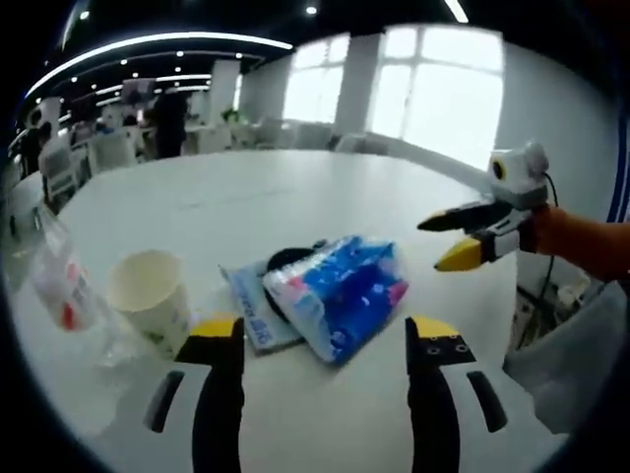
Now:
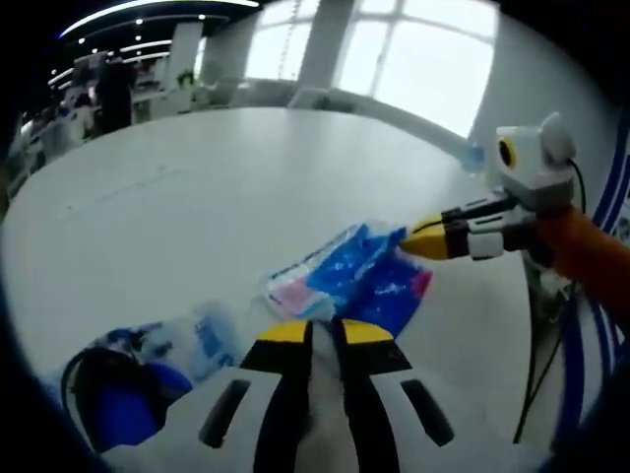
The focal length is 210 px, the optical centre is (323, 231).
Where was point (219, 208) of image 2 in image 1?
[330, 211]
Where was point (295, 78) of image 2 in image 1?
[332, 120]
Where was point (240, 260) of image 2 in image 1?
[351, 232]
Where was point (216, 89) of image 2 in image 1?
[260, 128]
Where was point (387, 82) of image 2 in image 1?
[415, 124]
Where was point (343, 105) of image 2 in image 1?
[378, 149]
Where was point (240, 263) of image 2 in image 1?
[352, 232]
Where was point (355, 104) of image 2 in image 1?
[389, 148]
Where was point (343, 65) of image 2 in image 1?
[374, 109]
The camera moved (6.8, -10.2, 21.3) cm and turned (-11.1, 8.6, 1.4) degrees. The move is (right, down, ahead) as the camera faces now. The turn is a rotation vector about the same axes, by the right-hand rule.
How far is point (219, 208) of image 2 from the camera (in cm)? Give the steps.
Same point in image 1: (330, 211)
Lens distortion: too large to triangulate
Depth by eye ≈ 22.6 cm
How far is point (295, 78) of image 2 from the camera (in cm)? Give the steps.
Same point in image 1: (332, 120)
Lens distortion: too large to triangulate
Depth by eye ≈ 247.7 cm
